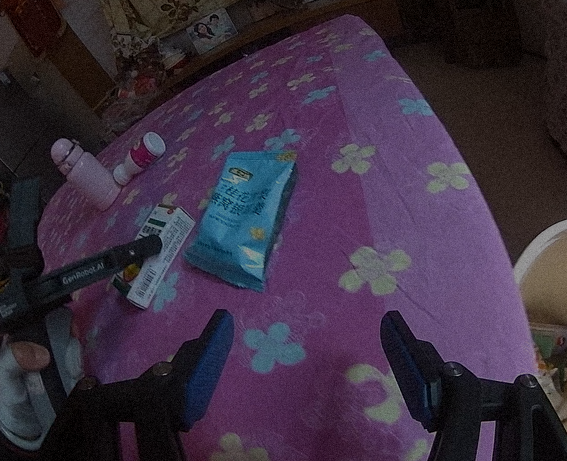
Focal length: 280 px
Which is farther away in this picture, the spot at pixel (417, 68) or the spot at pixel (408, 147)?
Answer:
the spot at pixel (417, 68)
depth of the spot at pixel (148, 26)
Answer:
approx. 1.169 m
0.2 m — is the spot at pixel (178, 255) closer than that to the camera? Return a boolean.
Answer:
false
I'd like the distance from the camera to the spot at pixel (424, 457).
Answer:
approx. 0.091 m
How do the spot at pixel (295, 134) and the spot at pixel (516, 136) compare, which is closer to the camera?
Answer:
the spot at pixel (295, 134)
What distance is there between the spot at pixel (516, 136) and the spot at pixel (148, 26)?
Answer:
approx. 1.887 m
